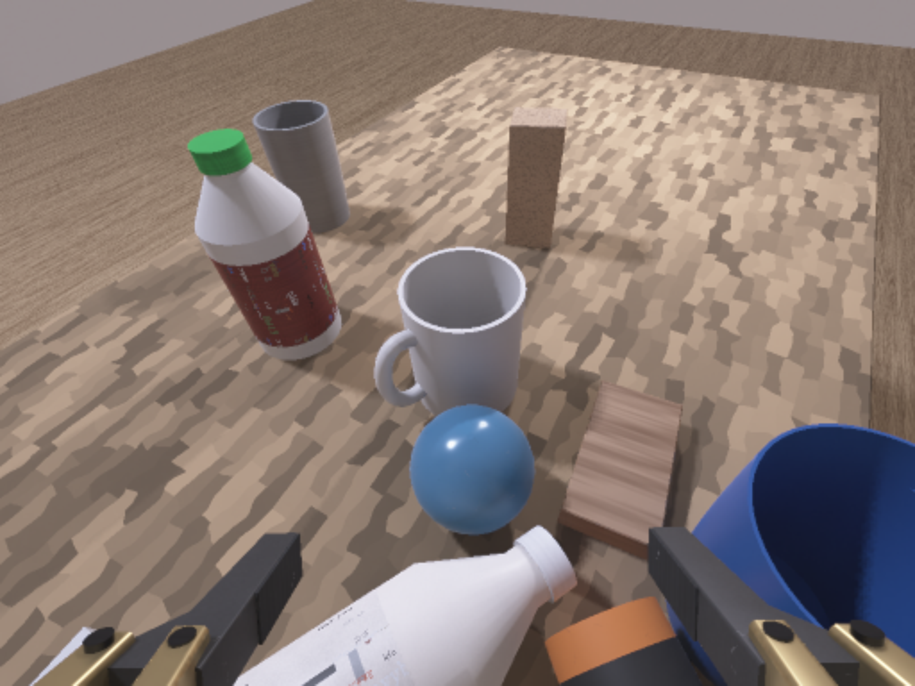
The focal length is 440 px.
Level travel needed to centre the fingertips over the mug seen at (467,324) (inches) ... 6.1
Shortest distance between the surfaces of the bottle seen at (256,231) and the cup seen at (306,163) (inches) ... 3.9
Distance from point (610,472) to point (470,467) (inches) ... 3.5
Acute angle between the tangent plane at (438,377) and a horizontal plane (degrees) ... 90
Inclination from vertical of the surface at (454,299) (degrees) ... 0
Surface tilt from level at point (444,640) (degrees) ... 11
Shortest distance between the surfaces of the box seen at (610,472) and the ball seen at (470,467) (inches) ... 0.7
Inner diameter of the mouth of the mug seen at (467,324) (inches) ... 2.6
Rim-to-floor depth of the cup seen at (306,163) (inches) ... 4.0
